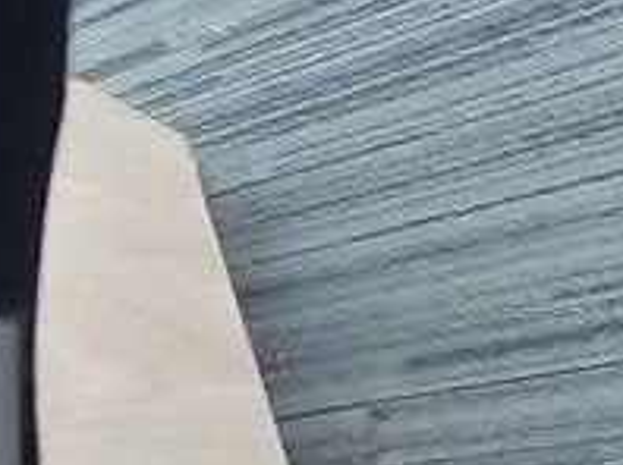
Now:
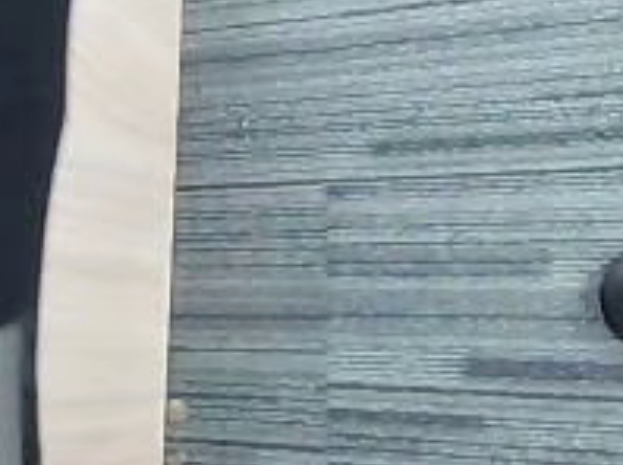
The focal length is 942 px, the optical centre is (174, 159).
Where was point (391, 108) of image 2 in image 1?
[417, 323]
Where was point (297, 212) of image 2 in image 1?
[345, 437]
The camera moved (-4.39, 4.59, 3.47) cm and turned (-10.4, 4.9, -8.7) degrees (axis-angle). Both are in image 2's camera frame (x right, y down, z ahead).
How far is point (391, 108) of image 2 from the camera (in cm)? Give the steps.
Match in image 1: (417, 323)
Lens distortion: small
Without the rotation = (417, 323) rotated by (10.4, -4.9, 8.7) degrees = (316, 177)
Disparity in x = 316 - 391 = -75 px
Pixels from centre = 316 - 174 = 142 px
Depth = (focal length × move right - pixels from centre × move ahead) / disparity = (942 × (-4.39) - 142 × 3.47) / (-75) = (-4135.38 - 492.74) / (-75) = -4628.12 / (-75) = 61.7 cm
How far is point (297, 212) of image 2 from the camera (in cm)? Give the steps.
Match in image 1: (345, 437)
Lens distortion: small
Without the rotation = (345, 437) rotated by (10.4, -4.9, 8.7) degrees = (229, 273)
Disparity in x = 229 - 297 = -68 px
Pixels from centre = 229 - 174 = 55 px
Depth = (focal length × move right - pixels from centre × move ahead) / disparity = (942 × (-4.39) - 55 × 3.47) / (-68) = (-4135.38 - 190.85) / (-68) = -4326.23 / (-68) = 63.6 cm
